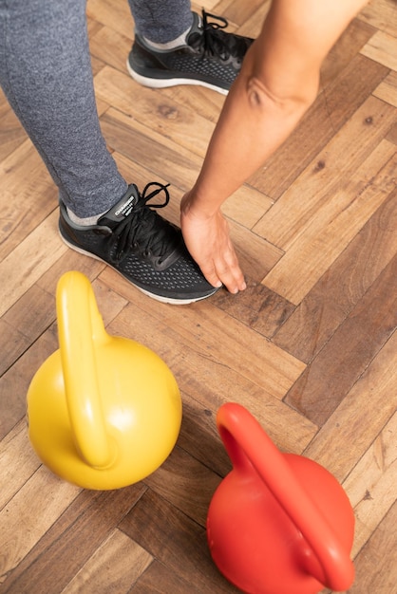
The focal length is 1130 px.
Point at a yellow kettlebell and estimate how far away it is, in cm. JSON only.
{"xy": [101, 399], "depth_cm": 120.7}
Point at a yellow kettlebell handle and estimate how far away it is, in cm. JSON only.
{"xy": [83, 367], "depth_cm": 116.3}
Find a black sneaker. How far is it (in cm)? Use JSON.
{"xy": [141, 247], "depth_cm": 153.6}
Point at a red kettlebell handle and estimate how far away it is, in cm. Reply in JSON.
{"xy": [285, 491], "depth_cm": 110.5}
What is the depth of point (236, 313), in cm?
153.7
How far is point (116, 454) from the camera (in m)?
1.262
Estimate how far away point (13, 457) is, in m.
1.429
